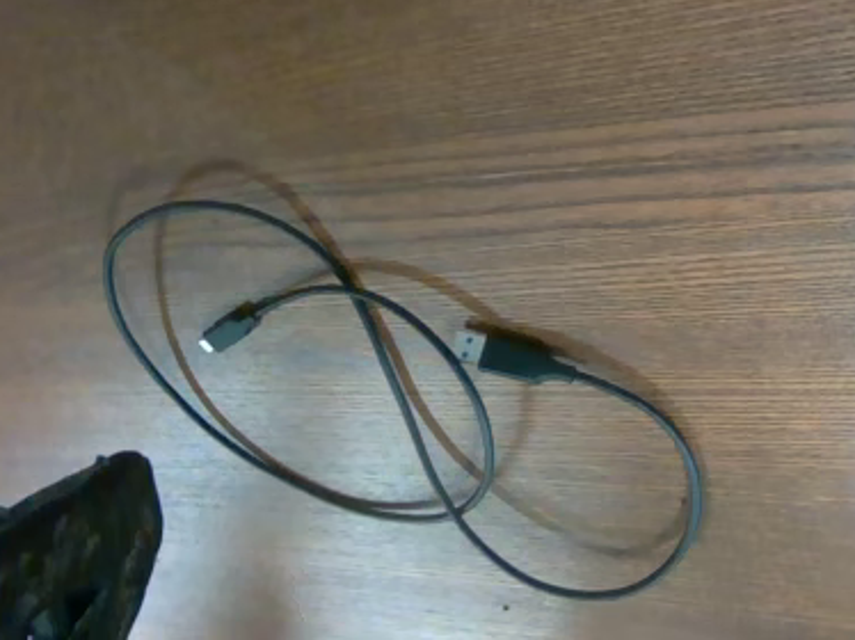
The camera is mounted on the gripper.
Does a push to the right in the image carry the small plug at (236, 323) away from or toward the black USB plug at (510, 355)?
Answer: Toward
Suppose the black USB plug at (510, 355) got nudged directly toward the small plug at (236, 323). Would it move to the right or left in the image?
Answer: Left
